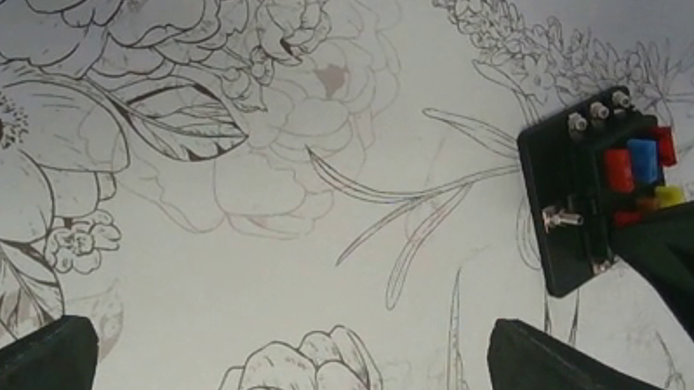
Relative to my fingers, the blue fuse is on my right.
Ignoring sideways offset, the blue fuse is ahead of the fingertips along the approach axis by 14.4 cm.
